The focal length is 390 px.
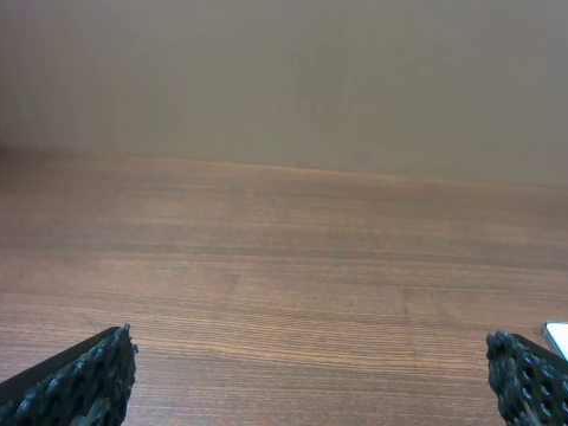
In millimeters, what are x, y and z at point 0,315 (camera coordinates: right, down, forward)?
(-238, 87, 345)

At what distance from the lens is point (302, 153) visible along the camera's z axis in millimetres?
625

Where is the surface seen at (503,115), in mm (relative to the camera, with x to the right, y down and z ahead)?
(334, -149, 553)

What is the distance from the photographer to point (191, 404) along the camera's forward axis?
0.271 metres

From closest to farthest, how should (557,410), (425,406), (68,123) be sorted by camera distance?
1. (557,410)
2. (425,406)
3. (68,123)

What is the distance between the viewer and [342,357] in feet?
0.994

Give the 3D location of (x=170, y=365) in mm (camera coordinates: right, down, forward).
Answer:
(-85, 116, 299)

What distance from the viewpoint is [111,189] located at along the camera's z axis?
551 millimetres

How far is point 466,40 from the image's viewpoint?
51.1cm

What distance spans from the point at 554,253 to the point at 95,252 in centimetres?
52.3

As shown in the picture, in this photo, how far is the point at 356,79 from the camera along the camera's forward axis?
21.94 inches

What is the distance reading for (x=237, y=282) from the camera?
384 mm

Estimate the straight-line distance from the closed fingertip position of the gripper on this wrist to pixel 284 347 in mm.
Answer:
231

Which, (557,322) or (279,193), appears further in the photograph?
(279,193)

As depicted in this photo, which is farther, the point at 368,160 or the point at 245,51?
the point at 368,160

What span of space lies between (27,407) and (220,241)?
37.8 centimetres

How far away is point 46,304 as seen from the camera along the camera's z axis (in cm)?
35.6

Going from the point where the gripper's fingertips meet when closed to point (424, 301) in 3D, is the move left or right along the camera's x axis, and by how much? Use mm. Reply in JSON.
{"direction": "right", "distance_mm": 128}

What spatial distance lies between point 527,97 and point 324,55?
0.307 meters

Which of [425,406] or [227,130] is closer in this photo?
[425,406]

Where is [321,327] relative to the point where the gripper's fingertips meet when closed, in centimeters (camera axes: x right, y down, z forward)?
(2.5, 6.5, 23.7)

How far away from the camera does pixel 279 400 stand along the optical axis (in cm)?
27.2

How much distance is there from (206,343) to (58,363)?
0.834ft

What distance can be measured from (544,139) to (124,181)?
0.639 meters

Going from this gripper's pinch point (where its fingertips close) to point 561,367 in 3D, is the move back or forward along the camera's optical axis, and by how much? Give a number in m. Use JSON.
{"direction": "back", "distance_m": 0.026}

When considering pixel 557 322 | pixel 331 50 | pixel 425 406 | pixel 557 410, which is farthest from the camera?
pixel 331 50

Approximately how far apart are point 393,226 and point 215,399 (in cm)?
30.2
